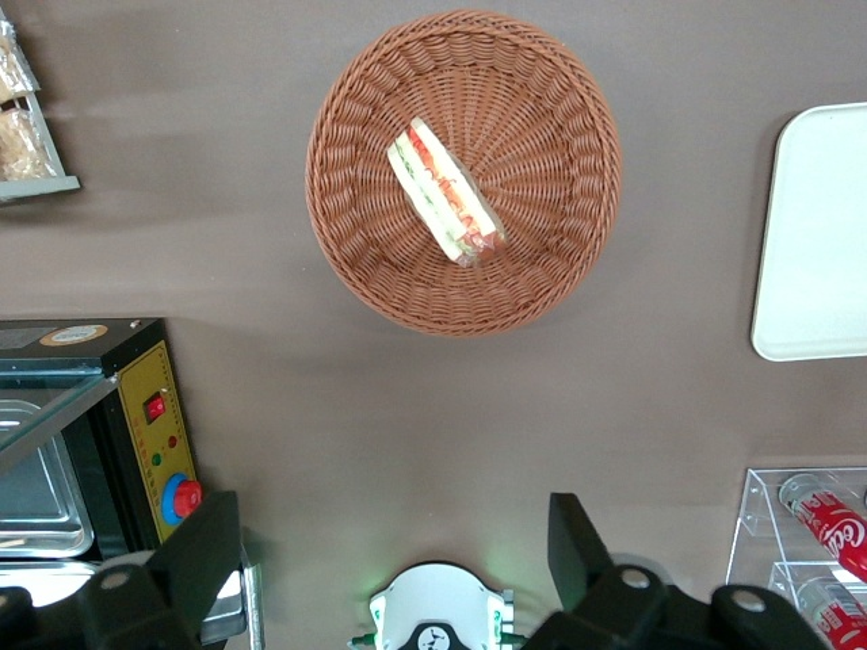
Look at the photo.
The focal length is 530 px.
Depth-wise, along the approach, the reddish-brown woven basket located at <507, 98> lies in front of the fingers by 375 mm.
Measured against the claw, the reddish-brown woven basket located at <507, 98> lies right.
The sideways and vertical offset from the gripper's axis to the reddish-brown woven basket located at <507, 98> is 81 mm right and 216 mm up.
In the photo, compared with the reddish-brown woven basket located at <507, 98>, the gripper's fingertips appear lower.
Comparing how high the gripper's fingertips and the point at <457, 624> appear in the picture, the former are higher.
